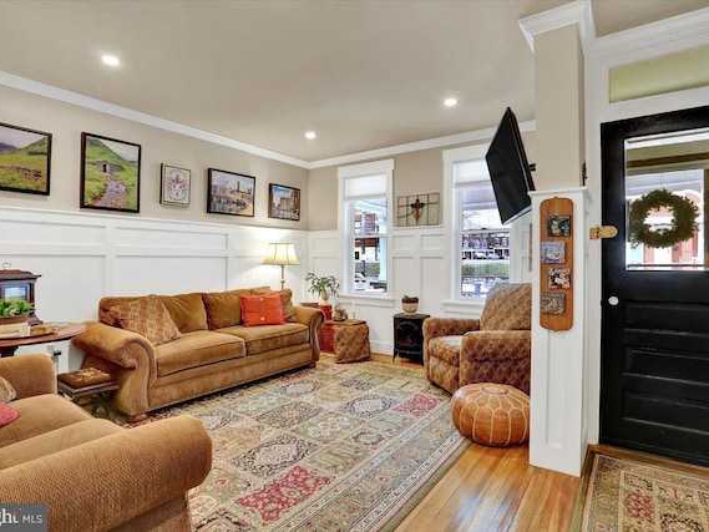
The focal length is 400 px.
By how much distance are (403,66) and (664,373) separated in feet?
8.82

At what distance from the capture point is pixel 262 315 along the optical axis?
4.37m

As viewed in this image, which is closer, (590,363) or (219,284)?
(590,363)

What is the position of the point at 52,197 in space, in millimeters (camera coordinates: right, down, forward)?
(-2555, -581, 3436)

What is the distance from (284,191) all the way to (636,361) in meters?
4.37

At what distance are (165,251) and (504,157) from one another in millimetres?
3377

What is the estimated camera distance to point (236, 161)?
4.92m

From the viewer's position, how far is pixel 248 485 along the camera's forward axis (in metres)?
2.15

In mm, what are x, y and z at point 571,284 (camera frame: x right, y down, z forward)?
(1205, 104, 2207)

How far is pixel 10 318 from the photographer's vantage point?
8.24 feet

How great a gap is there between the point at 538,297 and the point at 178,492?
2004 mm

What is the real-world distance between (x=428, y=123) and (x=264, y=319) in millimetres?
2719

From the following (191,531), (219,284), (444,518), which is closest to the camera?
(191,531)

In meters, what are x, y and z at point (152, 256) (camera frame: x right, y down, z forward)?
(-2.05, -0.10, 4.10)

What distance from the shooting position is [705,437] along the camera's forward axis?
2.31m

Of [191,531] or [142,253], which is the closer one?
[191,531]

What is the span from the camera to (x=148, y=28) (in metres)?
2.52

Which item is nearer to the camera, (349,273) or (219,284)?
(219,284)

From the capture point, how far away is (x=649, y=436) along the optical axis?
2.45 metres

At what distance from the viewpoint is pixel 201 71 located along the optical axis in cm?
309

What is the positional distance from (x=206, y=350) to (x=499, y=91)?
332cm

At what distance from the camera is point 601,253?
8.54ft

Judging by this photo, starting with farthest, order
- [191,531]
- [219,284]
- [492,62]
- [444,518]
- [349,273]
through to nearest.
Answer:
[349,273] > [219,284] > [492,62] > [444,518] > [191,531]
